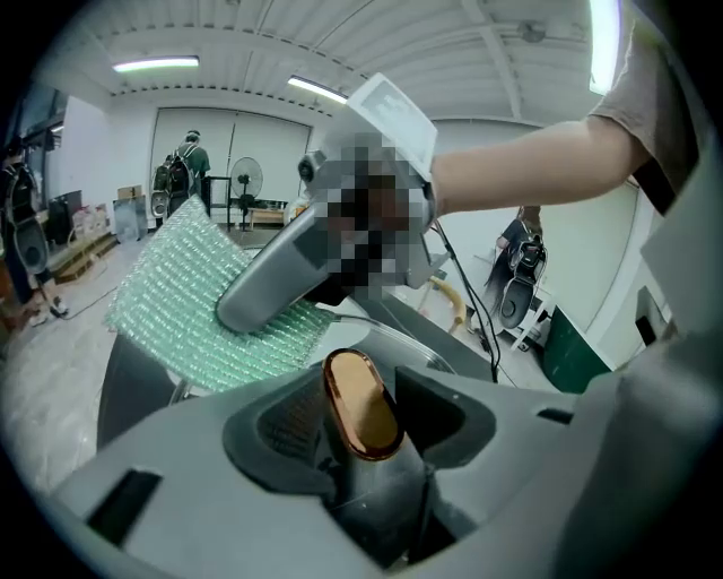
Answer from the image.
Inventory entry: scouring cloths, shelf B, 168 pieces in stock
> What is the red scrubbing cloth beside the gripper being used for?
The scrubbing cloth is green, not red, and it seems to be for wiping or cleaning.
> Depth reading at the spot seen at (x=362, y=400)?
2.7 inches
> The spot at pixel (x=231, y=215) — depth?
114.3 inches
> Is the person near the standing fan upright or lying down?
Upright
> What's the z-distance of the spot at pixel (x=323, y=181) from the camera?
4.8 inches
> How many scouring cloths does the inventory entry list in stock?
The entry lists 168 pieces in stock.
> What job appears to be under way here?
Cleaning with a scrubbing cloth
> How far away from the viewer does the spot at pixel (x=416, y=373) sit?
2.6 inches
